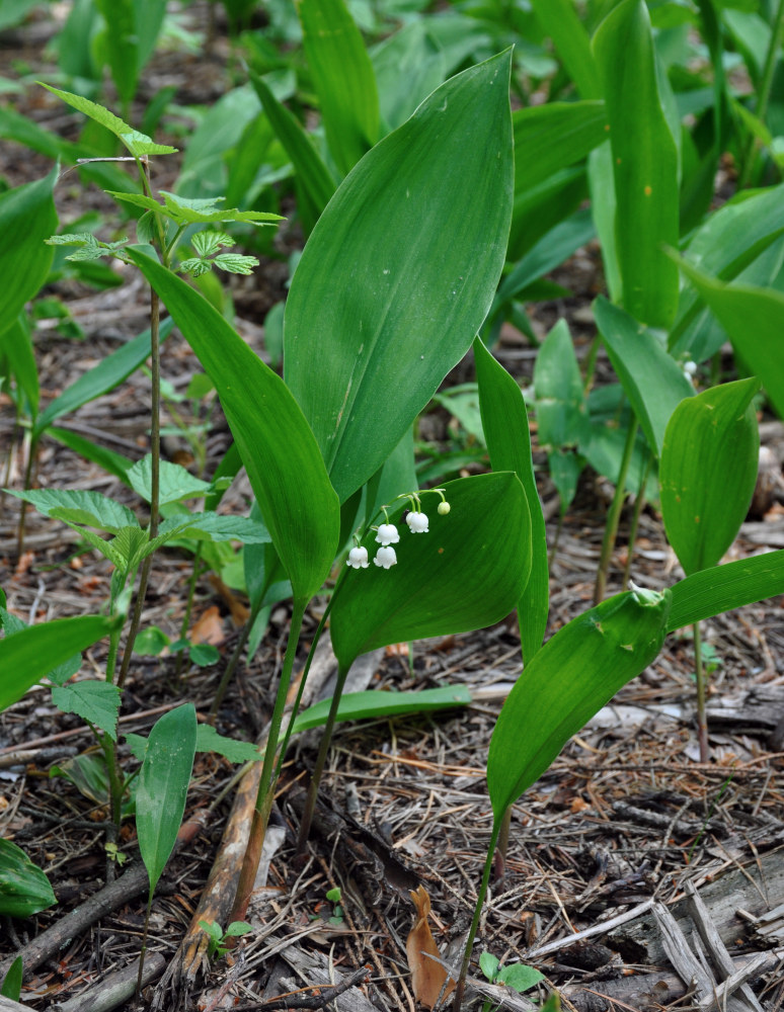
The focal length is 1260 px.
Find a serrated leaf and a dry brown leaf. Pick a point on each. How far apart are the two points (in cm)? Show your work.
Serrated leaf: at (111, 123), depth ≈ 41.4 cm
Dry brown leaf: at (423, 954), depth ≈ 46.9 cm
Offset in the image plane ≈ 31.0 cm
Depth offset = 46.9 - 41.4 = 5.5 cm
Distance = √(offset in the image plane² + depth offset²) = √(31.0² + 5.5²) = 31.5 cm
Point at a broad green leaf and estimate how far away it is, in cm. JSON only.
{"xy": [402, 271], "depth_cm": 44.9}
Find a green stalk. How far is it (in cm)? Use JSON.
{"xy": [268, 774], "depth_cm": 46.2}
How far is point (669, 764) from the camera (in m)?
0.573
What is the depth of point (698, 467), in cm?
49.6
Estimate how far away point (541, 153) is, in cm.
64.1
